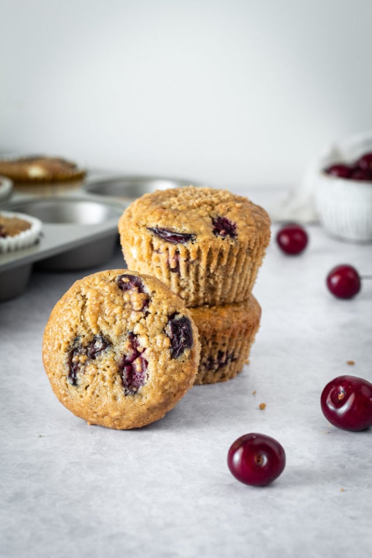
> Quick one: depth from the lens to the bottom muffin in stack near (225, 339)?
Its depth is about 20.1 inches.
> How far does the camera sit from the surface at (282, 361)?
The surface at (282, 361) sits about 21.8 inches away.
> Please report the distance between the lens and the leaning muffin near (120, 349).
Depth: 18.3 inches.
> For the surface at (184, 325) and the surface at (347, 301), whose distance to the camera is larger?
Probably the surface at (347, 301).
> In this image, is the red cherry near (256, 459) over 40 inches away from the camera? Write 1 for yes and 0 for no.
0
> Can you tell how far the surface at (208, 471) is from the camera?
Around 17.6 inches.
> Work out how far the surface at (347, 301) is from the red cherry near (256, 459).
Roughly 9.2 inches in a straight line.
